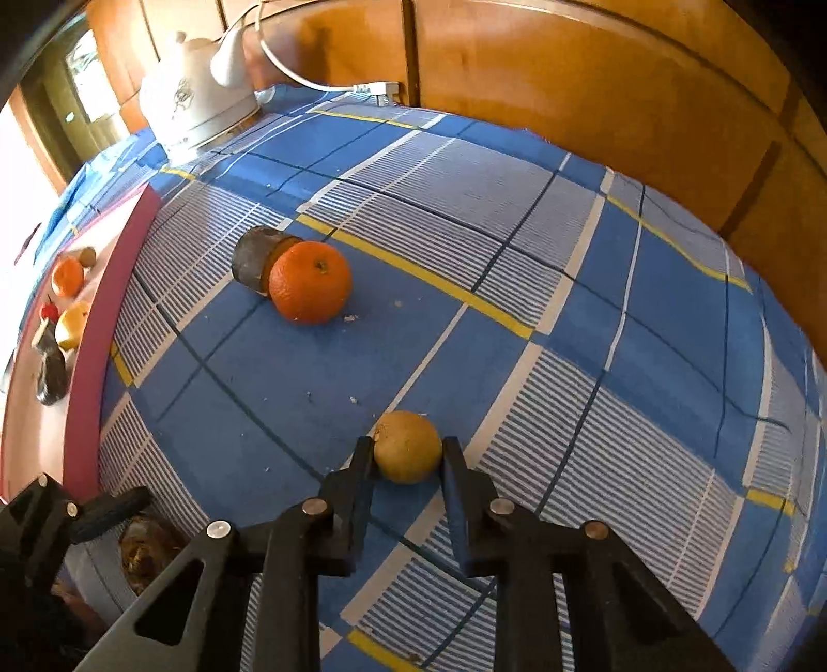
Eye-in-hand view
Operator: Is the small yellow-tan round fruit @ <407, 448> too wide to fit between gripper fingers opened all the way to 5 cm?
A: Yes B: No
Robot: B
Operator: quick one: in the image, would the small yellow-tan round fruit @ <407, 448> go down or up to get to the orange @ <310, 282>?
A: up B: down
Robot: A
